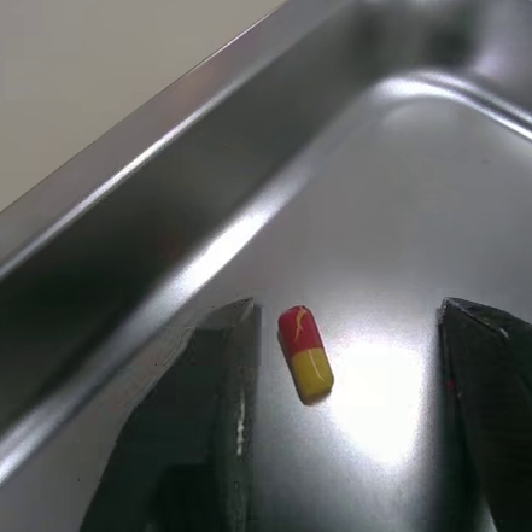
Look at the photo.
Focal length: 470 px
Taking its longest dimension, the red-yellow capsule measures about 1.9 cm.
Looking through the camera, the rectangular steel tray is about 13.0 cm away.
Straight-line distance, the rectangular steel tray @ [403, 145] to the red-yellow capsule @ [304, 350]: 6.7 cm.
